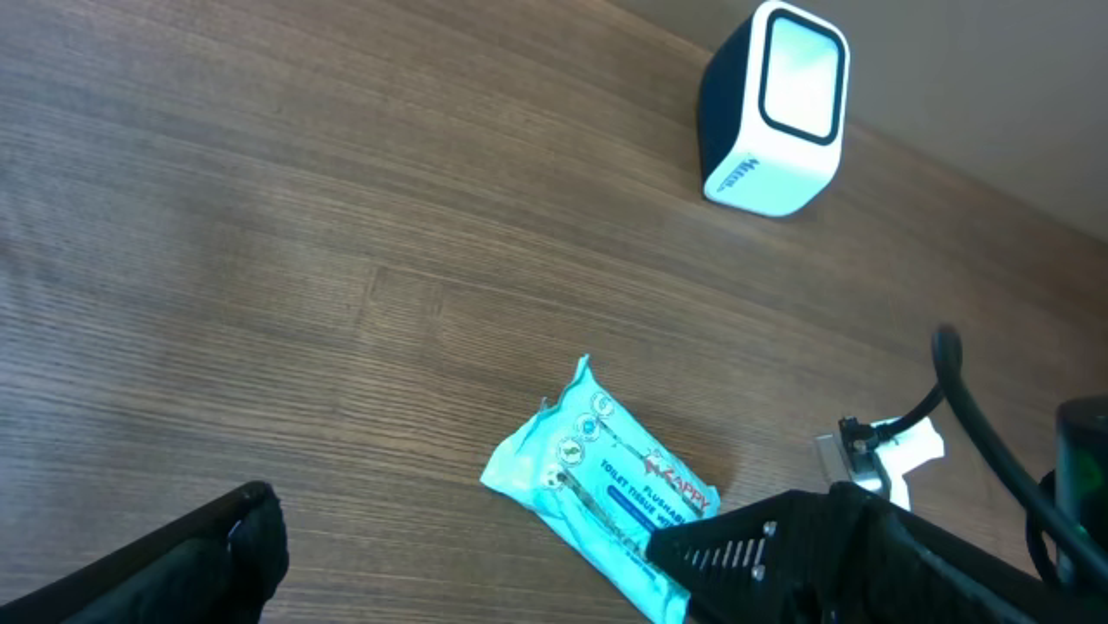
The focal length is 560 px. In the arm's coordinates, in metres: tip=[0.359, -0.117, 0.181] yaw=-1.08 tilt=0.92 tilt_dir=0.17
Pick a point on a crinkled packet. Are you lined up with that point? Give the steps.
Crinkled packet: at (582, 467)
Where the gripper would land if it went straight down: (392, 534)
Gap right in the image ≈ 0.086 m
Gap up in the image ≈ 0.033 m
Image right, in the arm's axes = (cos(yaw), sin(yaw)) = (cos(-1.08), sin(-1.08)) = (0.471, -0.882)
Image up, in the arm's axes = (-sin(yaw), cos(yaw)) = (0.882, 0.471)
Move = gap right × image right + gap up × image up = 0.086 × (0.471, -0.882) + 0.033 × (0.882, 0.471) = (0.070, -0.060) m
Target = tip + move = (0.359, -0.117) + (0.070, -0.060) = (0.429, -0.177) m
Distance to move = √(0.070² + (-0.060)²) = 0.092 m
Lined up (within 0.02 m)? 0.092 ≥ 0.02, so no
